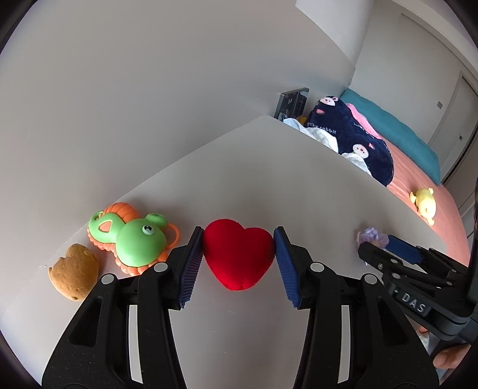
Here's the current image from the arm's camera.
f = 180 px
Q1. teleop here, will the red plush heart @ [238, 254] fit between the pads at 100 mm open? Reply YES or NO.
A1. YES.

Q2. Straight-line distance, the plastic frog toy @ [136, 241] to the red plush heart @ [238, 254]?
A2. 67 mm.

